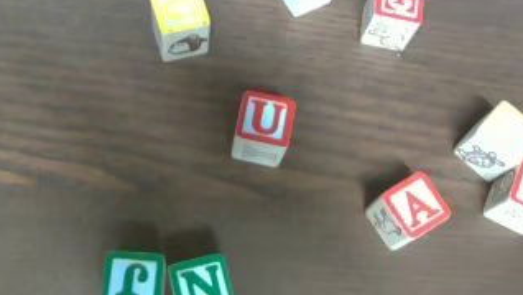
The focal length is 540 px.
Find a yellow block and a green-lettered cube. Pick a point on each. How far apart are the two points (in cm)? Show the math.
Yellow block: at (178, 2), depth ≈ 31.3 cm
Green-lettered cube: at (134, 271), depth ≈ 27.2 cm
Difference across the image ≈ 15.5 cm
Depth difference = 31.3 - 27.2 = 4.1 cm
Total distance = sqrt(difference across the image^2 + depth difference^2) = sqrt(15.5^2 + 4.1^2) = 16.0 cm
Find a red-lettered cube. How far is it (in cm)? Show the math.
Position in the image: (408, 210)
Edges: (377, 230), (438, 191)
Size in pixels = sqrt((438 - 377)^2 + (230 - 191)^2) = 72 px
Physical size ≈ 3.9 cm
Depth = focal length * physical size / size in pixels = 540 * 3.9 / 72 = 29.2 cm
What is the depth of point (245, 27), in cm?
34.9
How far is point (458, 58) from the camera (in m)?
0.355
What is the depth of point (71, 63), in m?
0.333
